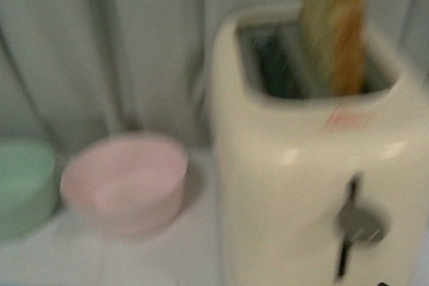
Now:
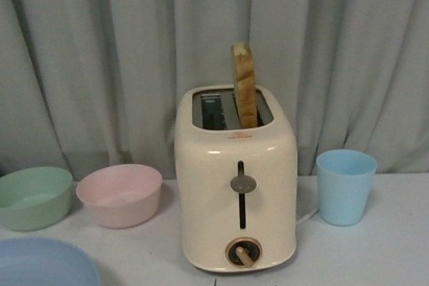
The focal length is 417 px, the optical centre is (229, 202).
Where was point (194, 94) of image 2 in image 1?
[238, 29]
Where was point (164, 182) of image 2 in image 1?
[190, 159]
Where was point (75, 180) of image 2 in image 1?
[61, 156]
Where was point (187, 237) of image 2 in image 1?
[239, 280]
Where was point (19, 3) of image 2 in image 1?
out of view
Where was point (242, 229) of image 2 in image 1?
[340, 278]
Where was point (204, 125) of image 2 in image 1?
[268, 90]
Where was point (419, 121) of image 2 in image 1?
out of view
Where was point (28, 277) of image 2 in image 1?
out of view
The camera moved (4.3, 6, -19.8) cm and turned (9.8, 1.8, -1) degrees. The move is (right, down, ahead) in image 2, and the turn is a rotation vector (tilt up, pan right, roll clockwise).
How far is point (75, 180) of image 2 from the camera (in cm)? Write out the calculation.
In image 1: (61, 156)
Lens distortion: small
Corrected for the turn = (61, 156) rotated by (-9.8, -1.8, 1) degrees = (47, 224)
Parallax in y = 224 - 180 = 44 px
Pixels from centre = 224 - 202 = 22 px
Depth = (focal length * move down - pixels from centre * move ahead) / parallax = (417 * 6 - 22 * (-19.8)) / 44 = (2502 - (-435.6)) / 44 = 2937.6 / 44 = 66.8 cm
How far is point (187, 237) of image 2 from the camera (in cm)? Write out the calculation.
In image 1: (239, 280)
Lens distortion: small
Corrected for the turn = (239, 280) rotated by (-9.8, -1.8, 1) degrees = (224, 357)
Parallax in y = 357 - 237 = 120 px
Pixels from centre = 357 - 202 = 155 px
Depth = (focal length * move down - pixels from centre * move ahead) / parallax = (417 * 6 - 155 * (-19.8)) / 120 = (2502 - (-3069)) / 120 = 5571 / 120 = 46.4 cm
